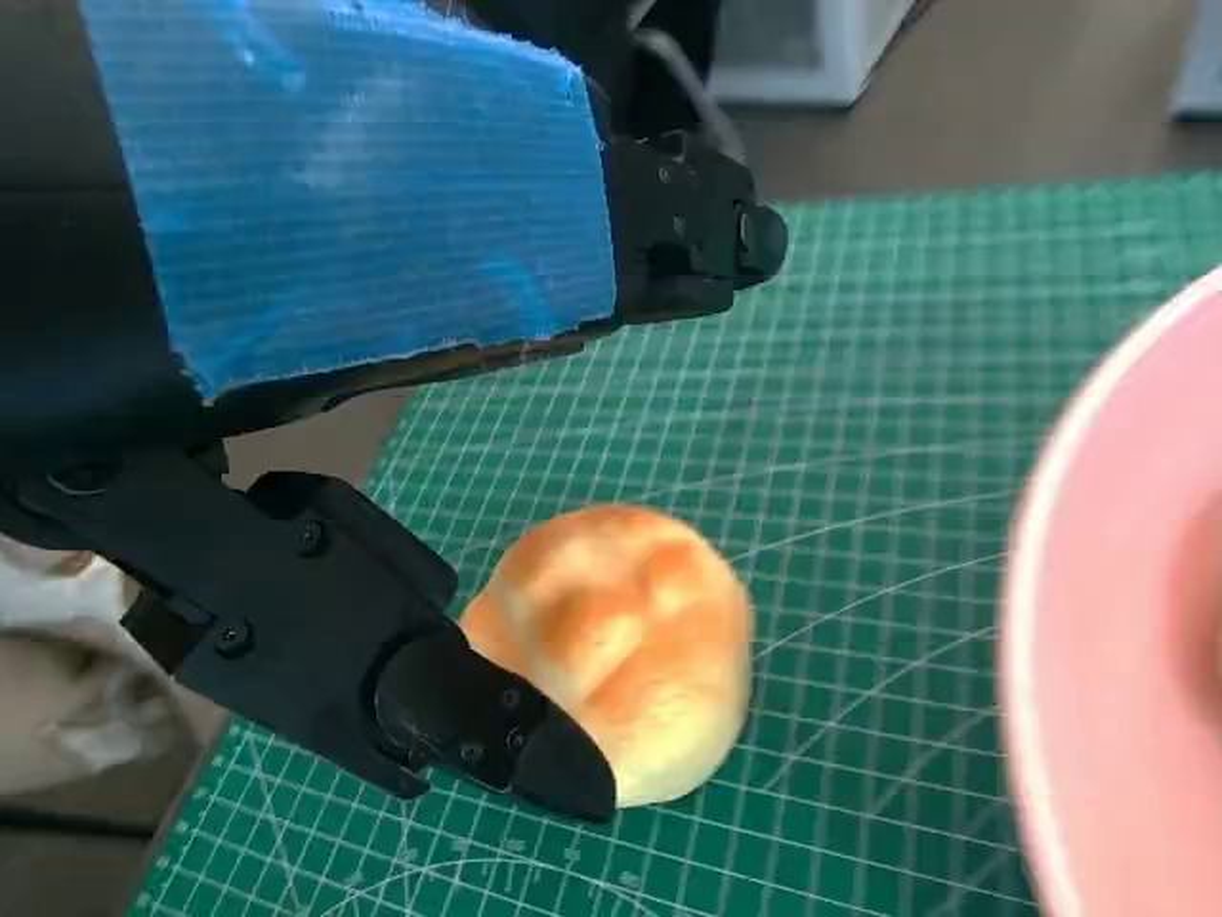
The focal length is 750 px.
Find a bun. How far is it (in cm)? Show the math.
Location: (623, 644)
Endpoints: (531, 527), (731, 748)
Size in the image = √((731 − 531)² + (748 − 527)²) = 298 px
True size ≈ 7.4 cm
Depth = focal length × true size ÷ size in the image = 750 × 7.4 ÷ 298 = 18.6 cm
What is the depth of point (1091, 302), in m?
0.248
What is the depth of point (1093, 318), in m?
0.244
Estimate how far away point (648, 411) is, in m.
0.276
